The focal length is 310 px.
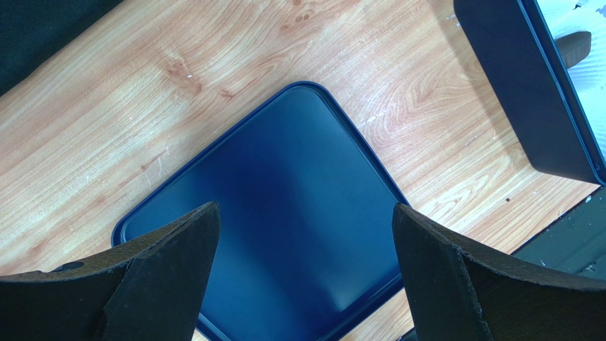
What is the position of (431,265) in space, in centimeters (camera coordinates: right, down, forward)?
(4.2, 3.1, 10.3)

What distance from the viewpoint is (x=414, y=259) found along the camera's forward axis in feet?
0.391

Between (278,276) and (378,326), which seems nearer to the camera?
(278,276)

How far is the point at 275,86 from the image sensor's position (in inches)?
8.49

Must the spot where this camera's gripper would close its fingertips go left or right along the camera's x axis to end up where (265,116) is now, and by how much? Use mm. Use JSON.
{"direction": "left", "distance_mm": 29}

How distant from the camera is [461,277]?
8.3 cm

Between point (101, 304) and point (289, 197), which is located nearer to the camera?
point (101, 304)

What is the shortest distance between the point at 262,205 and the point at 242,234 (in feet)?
0.089

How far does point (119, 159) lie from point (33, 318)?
0.179 metres

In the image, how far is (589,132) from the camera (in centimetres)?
20.3

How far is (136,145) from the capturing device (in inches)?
8.16

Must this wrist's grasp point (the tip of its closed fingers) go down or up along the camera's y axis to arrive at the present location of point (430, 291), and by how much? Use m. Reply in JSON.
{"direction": "down", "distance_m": 0.021}

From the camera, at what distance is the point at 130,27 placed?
0.632ft

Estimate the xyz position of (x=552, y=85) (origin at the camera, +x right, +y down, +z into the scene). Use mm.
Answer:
(158, -57, 196)

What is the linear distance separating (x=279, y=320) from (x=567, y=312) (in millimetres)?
236

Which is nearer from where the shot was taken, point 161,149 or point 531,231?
point 161,149

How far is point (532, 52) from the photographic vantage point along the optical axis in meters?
0.193

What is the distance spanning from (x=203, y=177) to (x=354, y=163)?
11.2 cm

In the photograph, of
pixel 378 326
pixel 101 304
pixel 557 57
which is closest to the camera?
pixel 101 304

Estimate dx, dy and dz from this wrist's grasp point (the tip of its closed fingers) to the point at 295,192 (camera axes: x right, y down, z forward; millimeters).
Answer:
(-8, -4, 84)

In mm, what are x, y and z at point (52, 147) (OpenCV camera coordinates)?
(-166, -17, 199)

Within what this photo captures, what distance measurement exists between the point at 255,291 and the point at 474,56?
0.828ft

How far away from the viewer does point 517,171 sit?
265 mm

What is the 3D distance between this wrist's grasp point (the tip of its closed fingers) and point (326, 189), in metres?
0.090

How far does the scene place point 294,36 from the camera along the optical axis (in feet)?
0.692

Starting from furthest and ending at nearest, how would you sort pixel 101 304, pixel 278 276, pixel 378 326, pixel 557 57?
pixel 378 326
pixel 278 276
pixel 557 57
pixel 101 304

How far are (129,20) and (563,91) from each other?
281mm
